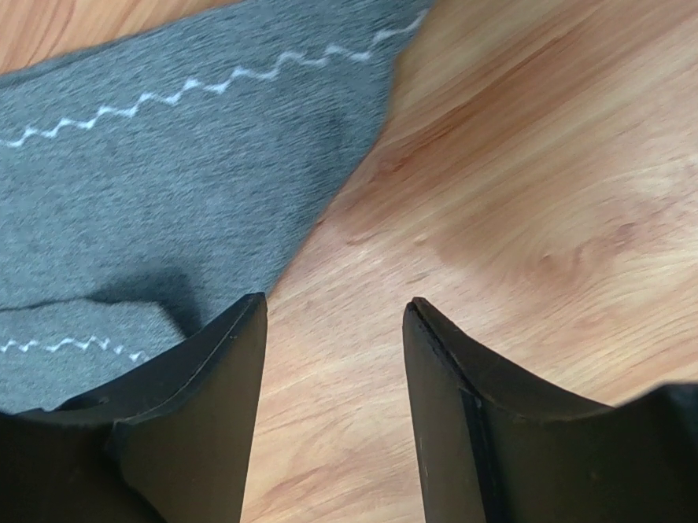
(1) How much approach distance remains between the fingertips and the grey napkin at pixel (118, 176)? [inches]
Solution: Approx. 3 in.
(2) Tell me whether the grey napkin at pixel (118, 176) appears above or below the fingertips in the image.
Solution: The grey napkin at pixel (118, 176) appears above the fingertips in the image.
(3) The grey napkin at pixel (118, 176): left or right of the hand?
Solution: Left, judging by the image.
